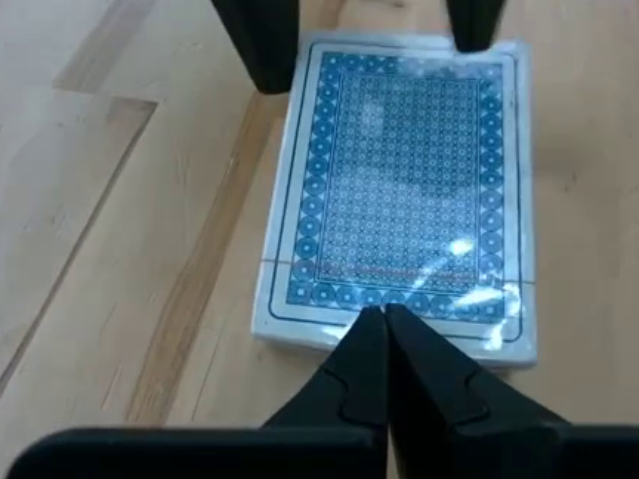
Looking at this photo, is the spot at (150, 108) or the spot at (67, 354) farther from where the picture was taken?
spot at (150, 108)

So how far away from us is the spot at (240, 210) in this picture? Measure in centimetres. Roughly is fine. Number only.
13

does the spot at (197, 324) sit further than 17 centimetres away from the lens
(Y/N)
N

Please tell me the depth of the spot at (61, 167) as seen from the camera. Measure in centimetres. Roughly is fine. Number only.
14

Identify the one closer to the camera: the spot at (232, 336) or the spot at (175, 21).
spot at (232, 336)

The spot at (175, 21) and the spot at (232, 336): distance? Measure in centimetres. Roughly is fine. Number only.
12

